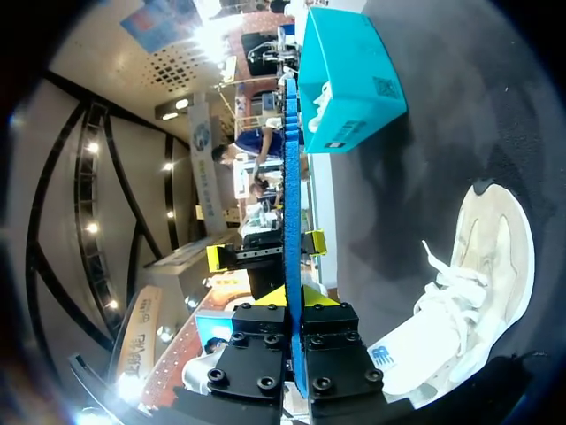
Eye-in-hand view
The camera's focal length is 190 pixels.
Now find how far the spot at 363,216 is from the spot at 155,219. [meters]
6.605
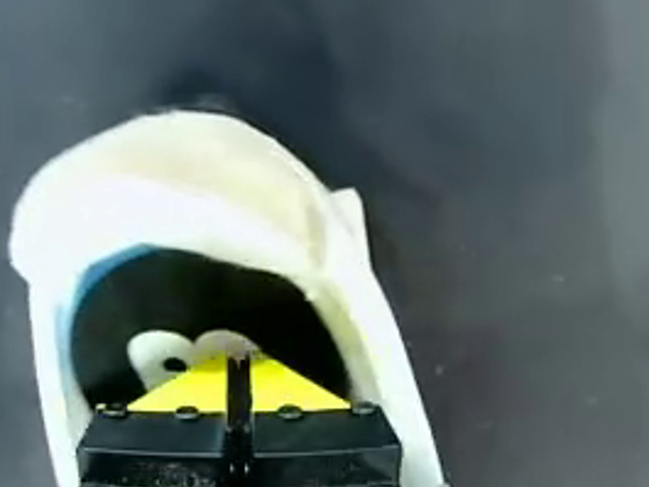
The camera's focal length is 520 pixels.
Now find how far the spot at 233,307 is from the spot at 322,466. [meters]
0.034
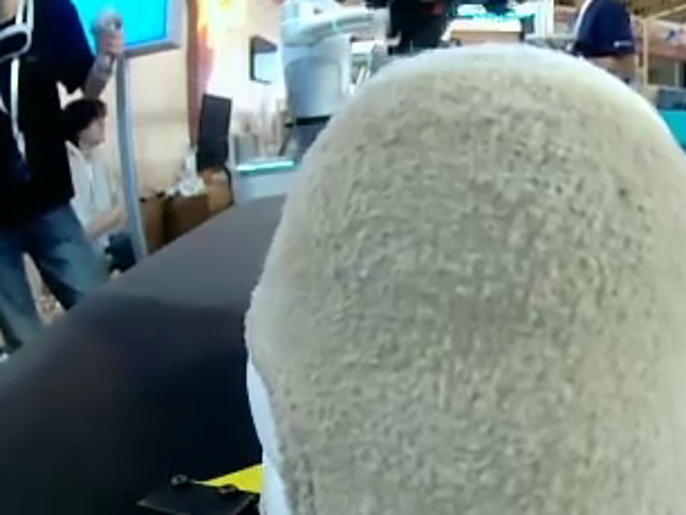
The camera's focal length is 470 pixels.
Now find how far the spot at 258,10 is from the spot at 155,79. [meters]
2.198
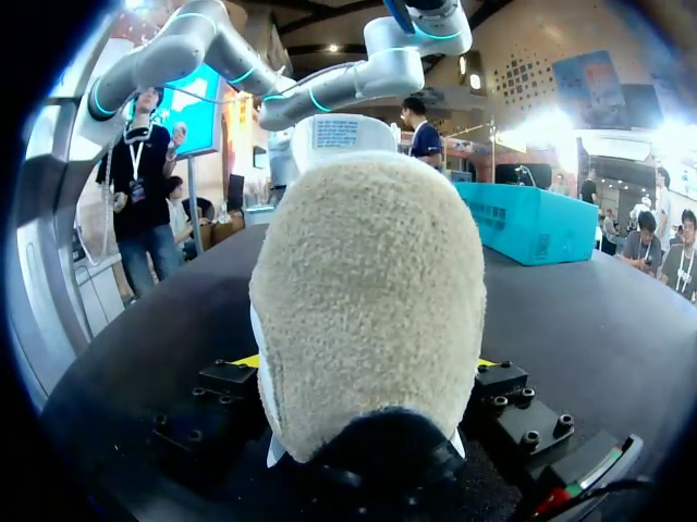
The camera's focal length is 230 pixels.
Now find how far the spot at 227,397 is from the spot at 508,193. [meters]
0.489
